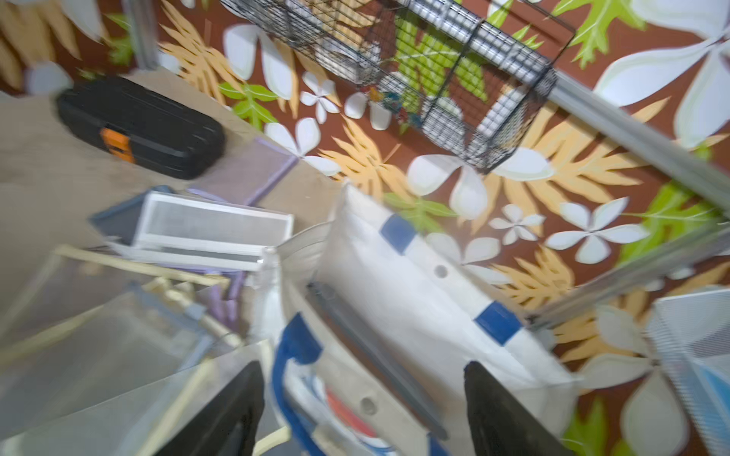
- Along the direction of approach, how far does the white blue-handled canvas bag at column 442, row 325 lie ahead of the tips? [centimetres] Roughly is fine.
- 17 cm.
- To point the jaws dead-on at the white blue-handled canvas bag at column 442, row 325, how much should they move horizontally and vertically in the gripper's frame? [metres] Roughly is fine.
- Right: 0.10 m and down: 0.16 m.
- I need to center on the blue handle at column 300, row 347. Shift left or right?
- Left.
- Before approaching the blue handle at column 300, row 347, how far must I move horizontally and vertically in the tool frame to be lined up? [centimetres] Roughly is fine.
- Left: 5 cm and down: 8 cm.
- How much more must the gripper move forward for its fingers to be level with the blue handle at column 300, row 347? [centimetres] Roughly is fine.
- 8 cm.
